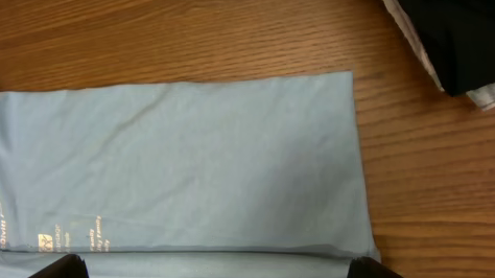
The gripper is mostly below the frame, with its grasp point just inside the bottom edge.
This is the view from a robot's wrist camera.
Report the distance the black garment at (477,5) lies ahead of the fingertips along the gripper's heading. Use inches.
4.0 in
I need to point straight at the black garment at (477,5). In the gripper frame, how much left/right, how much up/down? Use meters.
0.122 m to the right; 0.067 m up
